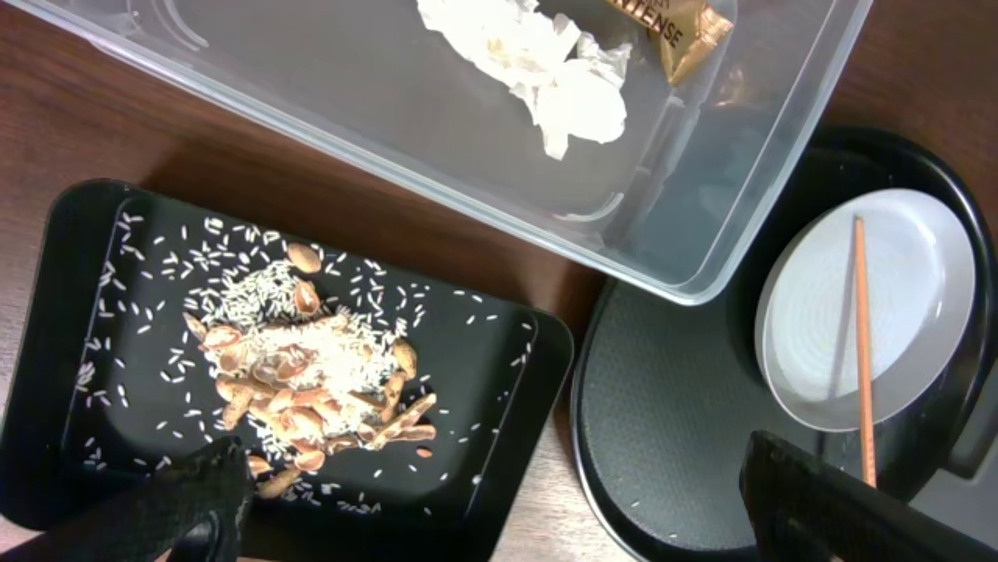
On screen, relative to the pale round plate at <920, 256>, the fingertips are lower.
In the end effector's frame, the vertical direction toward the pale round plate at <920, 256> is down.
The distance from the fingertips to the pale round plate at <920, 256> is 0.440 m.
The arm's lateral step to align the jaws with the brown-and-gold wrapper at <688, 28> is 0.105 m to the right.
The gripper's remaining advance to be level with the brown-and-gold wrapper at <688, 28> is 0.244 m.
